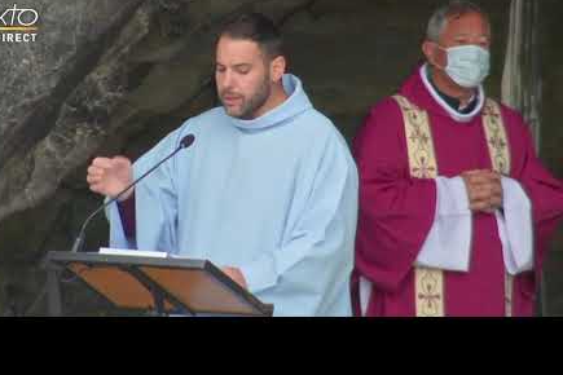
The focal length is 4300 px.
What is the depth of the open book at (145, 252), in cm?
1767.2
